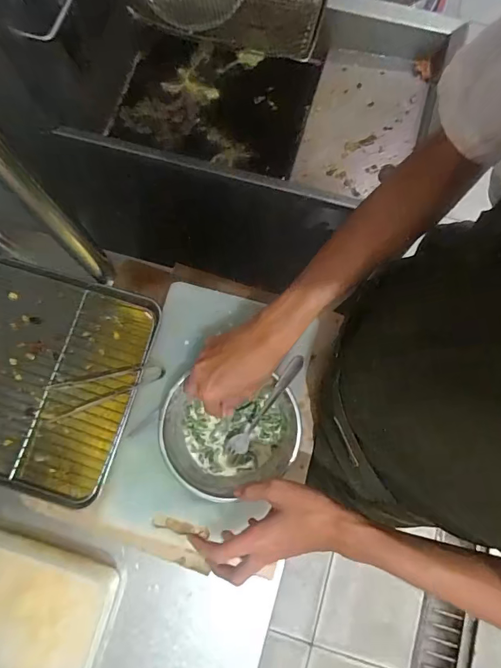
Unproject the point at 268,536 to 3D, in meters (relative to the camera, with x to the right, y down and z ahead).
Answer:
(0.018, 0.198, 0.413)

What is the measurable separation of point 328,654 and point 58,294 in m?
1.353

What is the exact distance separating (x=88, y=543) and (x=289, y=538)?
0.298m

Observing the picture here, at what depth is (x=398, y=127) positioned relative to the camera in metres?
0.764

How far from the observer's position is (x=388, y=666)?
130.6cm

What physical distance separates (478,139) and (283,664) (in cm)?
148.4

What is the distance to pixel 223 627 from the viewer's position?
1.791ft

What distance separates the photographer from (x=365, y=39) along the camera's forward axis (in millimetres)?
766

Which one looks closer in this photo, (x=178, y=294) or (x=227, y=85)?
(x=178, y=294)

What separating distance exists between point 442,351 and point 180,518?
1.386 ft

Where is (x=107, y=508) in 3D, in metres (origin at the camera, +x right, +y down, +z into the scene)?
(-0.191, 0.232, 0.561)

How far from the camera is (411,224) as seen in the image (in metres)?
0.415

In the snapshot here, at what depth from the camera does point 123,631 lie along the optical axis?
1.759 ft

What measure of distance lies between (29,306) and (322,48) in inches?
27.36

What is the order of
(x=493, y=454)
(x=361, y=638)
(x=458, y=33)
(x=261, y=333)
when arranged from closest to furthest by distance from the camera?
(x=493, y=454)
(x=261, y=333)
(x=458, y=33)
(x=361, y=638)

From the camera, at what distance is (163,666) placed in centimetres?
53.1

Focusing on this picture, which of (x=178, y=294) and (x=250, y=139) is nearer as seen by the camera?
(x=178, y=294)

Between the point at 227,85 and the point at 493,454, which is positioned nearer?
the point at 493,454

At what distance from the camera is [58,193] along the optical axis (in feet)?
2.388

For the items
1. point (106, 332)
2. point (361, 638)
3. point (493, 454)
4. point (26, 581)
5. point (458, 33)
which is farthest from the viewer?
point (361, 638)

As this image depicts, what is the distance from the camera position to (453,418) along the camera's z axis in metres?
0.301

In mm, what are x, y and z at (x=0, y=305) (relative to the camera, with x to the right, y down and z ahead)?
(-373, -42, 629)

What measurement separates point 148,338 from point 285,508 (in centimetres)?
31.5
